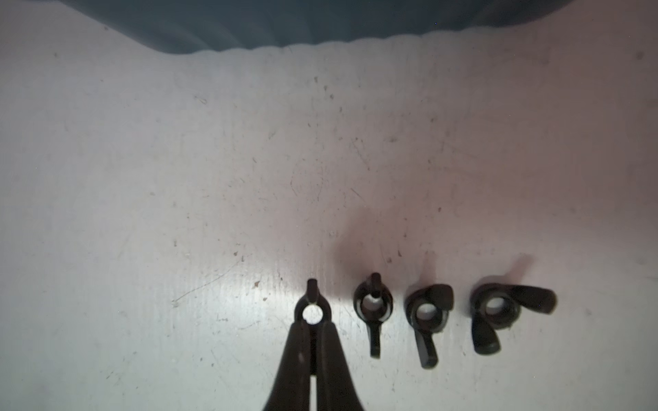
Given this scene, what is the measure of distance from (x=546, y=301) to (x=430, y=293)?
0.046m

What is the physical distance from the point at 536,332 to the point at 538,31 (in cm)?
13.7

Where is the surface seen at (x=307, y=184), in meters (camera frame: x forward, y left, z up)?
(0.125, 0.006, 0.010)

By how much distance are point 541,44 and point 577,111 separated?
33 mm

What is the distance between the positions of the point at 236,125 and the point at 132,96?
2.52 inches

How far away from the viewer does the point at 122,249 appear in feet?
0.475

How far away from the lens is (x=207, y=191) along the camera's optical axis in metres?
0.133

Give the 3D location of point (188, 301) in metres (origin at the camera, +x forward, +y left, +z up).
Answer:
(0.144, 0.080, -0.056)

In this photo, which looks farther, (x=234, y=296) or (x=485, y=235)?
(x=234, y=296)

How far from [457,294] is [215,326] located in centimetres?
14.3

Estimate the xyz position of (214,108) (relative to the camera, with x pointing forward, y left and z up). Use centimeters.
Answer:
(12.6, 5.6, 5.0)

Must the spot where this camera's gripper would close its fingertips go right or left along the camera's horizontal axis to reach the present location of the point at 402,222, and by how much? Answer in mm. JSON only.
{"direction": "right", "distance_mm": 44}

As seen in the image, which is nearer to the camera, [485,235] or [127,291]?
[485,235]

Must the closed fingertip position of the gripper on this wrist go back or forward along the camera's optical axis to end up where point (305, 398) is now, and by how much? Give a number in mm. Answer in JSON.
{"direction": "back", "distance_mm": 34}

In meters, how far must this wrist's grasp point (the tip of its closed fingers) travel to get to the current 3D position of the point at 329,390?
0.041

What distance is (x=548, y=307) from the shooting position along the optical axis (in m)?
0.099

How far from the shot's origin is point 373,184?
0.397ft

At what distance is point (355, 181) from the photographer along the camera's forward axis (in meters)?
0.122

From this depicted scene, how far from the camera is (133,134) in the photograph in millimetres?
134

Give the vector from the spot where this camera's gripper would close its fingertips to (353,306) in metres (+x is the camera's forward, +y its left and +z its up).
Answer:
(0.035, -0.020, -0.002)

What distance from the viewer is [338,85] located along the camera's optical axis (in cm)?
11.7

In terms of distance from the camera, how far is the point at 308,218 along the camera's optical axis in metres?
0.127

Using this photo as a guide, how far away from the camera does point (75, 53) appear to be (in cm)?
13.3

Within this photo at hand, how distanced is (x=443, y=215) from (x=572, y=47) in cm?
8.8
